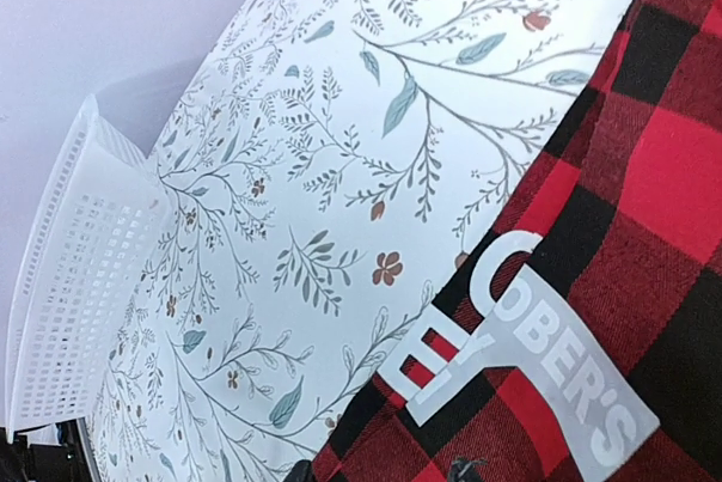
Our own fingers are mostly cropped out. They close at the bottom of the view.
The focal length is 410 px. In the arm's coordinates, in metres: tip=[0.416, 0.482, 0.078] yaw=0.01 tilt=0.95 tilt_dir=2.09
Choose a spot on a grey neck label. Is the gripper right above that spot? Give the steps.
Grey neck label: pixel (531, 331)
Going straight down, the gripper lands at: (459, 453)
Offset right in the picture ≈ 0.030 m
Offset up in the picture ≈ 0.040 m
Picture right, in the arm's axes = (cos(yaw), sin(yaw)) = (cos(0.01), sin(0.01)) = (1.000, 0.010)
Picture up, in the arm's axes = (-sin(yaw), cos(yaw)) = (-0.010, 1.000)
Move = offset right × picture right + offset up × picture up = 0.030 × (1.000, 0.010) + 0.040 × (-0.010, 1.000) = (0.030, 0.040) m
Goal = tip + move = (0.416, 0.482) + (0.030, 0.040) = (0.446, 0.522) m
Length of the move = √(0.030² + 0.040²) = 0.050 m
Lined up (within 0.02 m)? 0.050 ≥ 0.02, so no
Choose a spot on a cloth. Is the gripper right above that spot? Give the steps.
Cloth: pixel (361, 122)
Going straight down, the gripper lands at: (459, 453)
Offset right in the picture ≈ -0.048 m
Offset up in the picture ≈ 0.172 m
Picture right, in the arm's axes = (cos(yaw), sin(yaw)) = (cos(0.01), sin(0.01)) = (1.000, 0.010)
Picture up, in the arm's axes = (-sin(yaw), cos(yaw)) = (-0.010, 1.000)
Move = offset right × picture right + offset up × picture up = -0.048 × (1.000, 0.010) + 0.172 × (-0.010, 1.000) = (-0.050, 0.172) m
Goal = tip + move = (0.416, 0.482) + (-0.050, 0.172) = (0.366, 0.654) m
Length of the move = √((-0.050)² + 0.172²) = 0.179 m
Lined up (within 0.02 m)? 0.179 ≥ 0.02, so no
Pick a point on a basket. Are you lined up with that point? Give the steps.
Basket: pixel (103, 214)
Going straight down, the gripper lands at: (459, 453)
Offset right in the picture ≈ -0.259 m
Offset up in the picture ≈ 0.158 m
Picture right, in the arm's axes = (cos(yaw), sin(yaw)) = (cos(0.01), sin(0.01)) = (1.000, 0.010)
Picture up, in the arm's axes = (-sin(yaw), cos(yaw)) = (-0.010, 1.000)
Move = offset right × picture right + offset up × picture up = -0.259 × (1.000, 0.010) + 0.158 × (-0.010, 1.000) = (-0.261, 0.155) m
Goal = tip + move = (0.416, 0.482) + (-0.261, 0.155) = (0.155, 0.637) m
Length of the move = √((-0.261)² + 0.155²) = 0.304 m
Lined up (within 0.02 m)? 0.304 ≥ 0.02, so no
